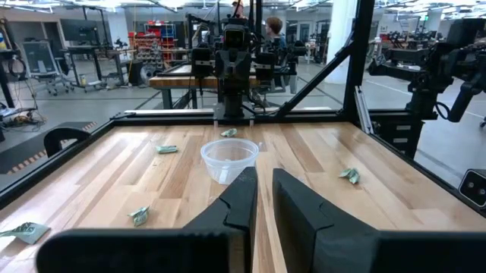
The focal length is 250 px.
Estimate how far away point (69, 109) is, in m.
3.438
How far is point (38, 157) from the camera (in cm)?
228.5
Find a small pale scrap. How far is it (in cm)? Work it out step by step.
Pixel: (29, 231)
Edges: (22, 240), (27, 222)
Span in pixels = sqrt((27 - 22)^2 + (240 - 222)^2) = 19 px
Physical span: about 2.6 cm
Distance from the camera = focal length * physical span / span in pixels = 250 * 2.6 / 19 = 34.2 cm
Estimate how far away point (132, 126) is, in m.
0.759
